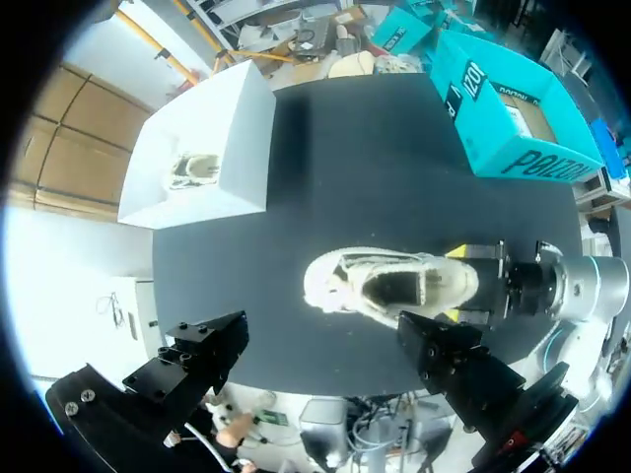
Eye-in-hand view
How far back from point [497, 295] is the white box at pixel [212, 148] along the optical axis, in centimetres?
Approx. 16.4 cm.
I want to know how far point [437, 104] is from the camera. [centimetres]
Approx. 32.2 cm.
Is the distance from the camera to point [182, 312] smaller than the distance from the camera to point [366, 127]?
No.
